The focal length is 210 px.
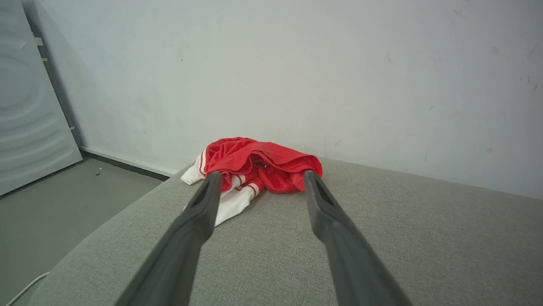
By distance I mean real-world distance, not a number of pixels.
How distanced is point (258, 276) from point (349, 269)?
21.4cm

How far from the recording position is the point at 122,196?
106.1 centimetres

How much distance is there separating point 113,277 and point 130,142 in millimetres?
1028

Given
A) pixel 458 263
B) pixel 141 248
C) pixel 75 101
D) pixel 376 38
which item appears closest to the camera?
pixel 458 263

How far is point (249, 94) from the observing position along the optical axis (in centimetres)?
69.0

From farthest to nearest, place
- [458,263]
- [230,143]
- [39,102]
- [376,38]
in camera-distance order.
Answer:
[39,102] → [376,38] → [230,143] → [458,263]

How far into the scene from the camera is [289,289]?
8.86 inches

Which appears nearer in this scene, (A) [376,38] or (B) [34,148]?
(A) [376,38]

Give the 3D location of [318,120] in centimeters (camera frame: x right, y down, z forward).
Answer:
(14.3, -8.0, 63.2)

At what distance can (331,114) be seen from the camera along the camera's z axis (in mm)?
609

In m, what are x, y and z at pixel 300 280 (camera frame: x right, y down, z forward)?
(0.034, 0.147, 0.232)

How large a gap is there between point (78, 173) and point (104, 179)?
0.228 metres

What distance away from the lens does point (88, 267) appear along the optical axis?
0.891 feet

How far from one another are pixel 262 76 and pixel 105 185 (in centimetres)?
111.0

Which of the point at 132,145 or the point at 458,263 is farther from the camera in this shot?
the point at 132,145

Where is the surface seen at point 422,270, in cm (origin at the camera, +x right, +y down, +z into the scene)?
(17.2, 13.9, 23.1)

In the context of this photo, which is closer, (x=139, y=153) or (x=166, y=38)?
(x=166, y=38)

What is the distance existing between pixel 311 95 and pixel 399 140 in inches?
10.47

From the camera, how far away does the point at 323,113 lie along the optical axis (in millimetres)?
616

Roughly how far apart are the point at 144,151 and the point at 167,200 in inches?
33.34

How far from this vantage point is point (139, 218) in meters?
0.346

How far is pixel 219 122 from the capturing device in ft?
2.595

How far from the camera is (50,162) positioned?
3.808ft
